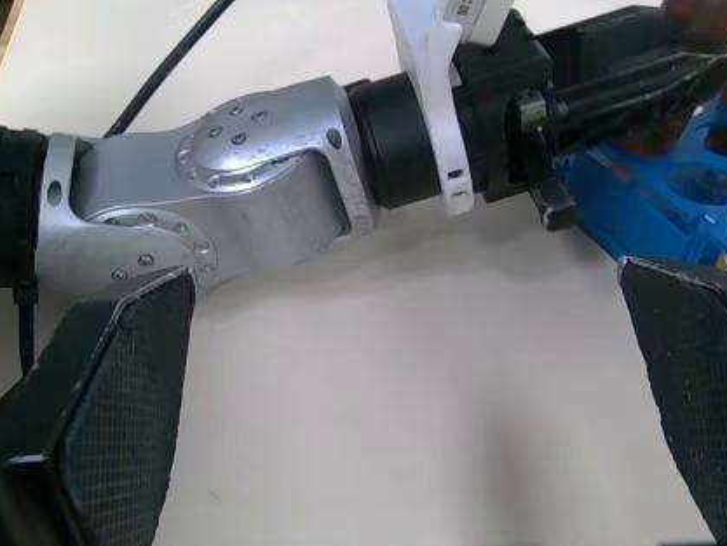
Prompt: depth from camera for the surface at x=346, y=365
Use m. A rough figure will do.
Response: ~0.25 metres

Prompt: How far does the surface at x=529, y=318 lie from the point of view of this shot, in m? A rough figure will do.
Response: ~0.27 metres

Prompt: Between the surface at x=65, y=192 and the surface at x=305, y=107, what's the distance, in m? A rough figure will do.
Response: ~0.08 metres

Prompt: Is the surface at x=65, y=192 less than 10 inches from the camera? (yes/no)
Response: yes

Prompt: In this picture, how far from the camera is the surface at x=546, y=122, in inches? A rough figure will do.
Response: ~9 inches

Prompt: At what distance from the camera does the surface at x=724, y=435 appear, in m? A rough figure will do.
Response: ~0.08 metres

